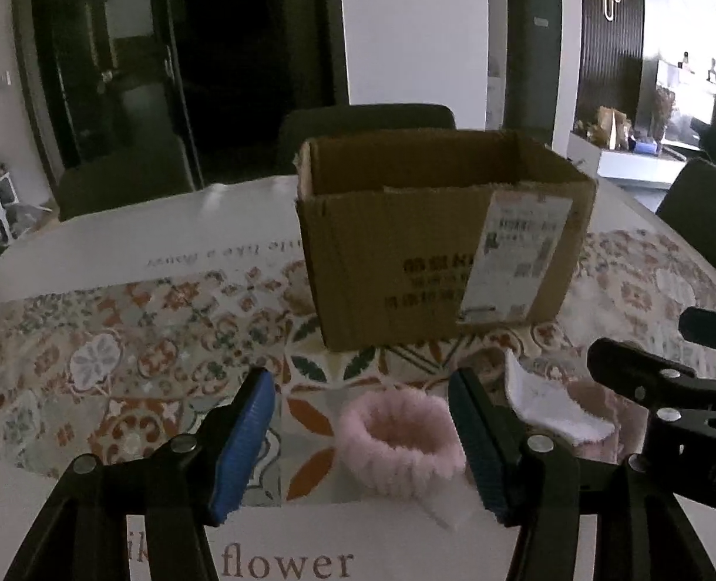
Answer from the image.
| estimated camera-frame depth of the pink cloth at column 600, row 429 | 0.190 m |
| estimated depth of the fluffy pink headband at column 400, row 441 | 0.217 m |
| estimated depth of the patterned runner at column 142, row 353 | 0.333 m |
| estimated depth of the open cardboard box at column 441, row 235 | 0.248 m |
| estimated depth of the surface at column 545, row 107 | 2.529 m |
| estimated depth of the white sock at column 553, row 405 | 0.229 m |
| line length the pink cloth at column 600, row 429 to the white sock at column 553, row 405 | 0.044 m |
